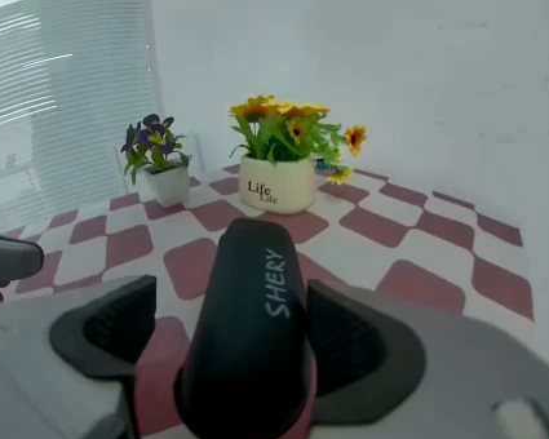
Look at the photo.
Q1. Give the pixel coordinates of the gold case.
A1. I can't answer that: there isn't a gold case in the photo.

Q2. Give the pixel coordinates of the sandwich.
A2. I don't see a sandwich.

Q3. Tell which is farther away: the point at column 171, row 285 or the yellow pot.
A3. The yellow pot.

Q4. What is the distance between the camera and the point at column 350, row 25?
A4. Around 0.297 meters.

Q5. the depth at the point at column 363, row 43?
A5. Around 0.305 meters.

